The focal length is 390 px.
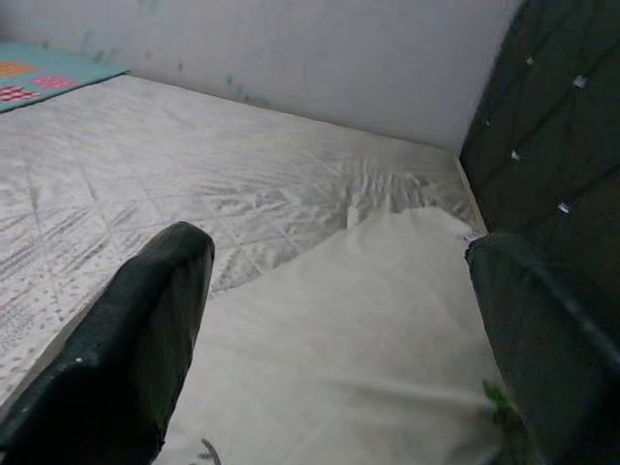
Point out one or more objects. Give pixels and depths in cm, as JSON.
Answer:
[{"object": "pillow", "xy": [340, 359], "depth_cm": 35.0}]

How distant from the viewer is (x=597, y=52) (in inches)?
25.52

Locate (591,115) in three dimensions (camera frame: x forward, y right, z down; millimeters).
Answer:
(623, 442, -177)

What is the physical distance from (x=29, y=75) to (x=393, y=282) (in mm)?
1318

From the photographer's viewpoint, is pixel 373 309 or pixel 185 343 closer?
pixel 185 343

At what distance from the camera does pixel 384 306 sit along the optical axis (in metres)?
0.405

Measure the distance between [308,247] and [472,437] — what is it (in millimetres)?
450

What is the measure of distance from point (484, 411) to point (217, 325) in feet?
0.847

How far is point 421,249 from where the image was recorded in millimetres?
512

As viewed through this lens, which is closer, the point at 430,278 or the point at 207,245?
the point at 207,245

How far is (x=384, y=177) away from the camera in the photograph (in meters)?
1.032

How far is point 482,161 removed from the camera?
40.66 inches

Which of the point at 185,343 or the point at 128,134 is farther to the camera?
the point at 128,134

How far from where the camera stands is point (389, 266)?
464 mm

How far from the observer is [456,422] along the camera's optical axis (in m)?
0.331

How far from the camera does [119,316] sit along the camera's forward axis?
0.061 m

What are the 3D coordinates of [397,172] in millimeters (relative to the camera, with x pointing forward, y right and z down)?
(1066, 234, -149)

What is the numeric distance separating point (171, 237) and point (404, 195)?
920 mm
